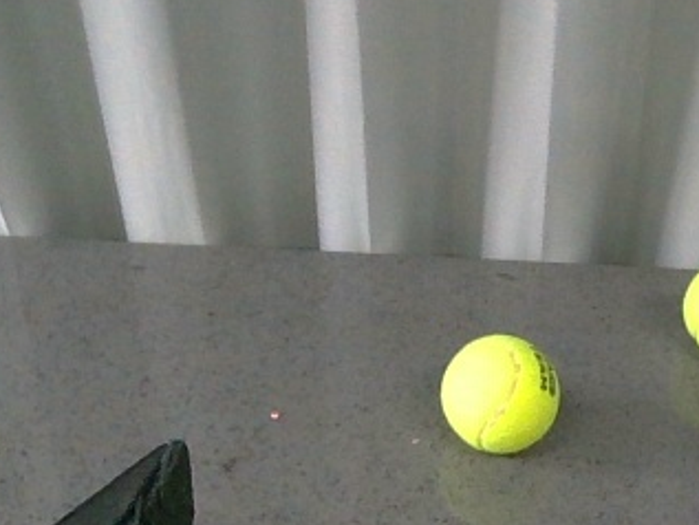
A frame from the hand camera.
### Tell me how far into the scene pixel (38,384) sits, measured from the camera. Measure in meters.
0.562 m

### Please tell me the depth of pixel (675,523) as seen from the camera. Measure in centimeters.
44.4 cm

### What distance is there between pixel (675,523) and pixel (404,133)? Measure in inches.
13.7 in

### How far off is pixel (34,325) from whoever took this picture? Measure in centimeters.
62.2 cm

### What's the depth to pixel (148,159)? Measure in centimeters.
68.9 cm

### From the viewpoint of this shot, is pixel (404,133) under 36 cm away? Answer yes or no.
no

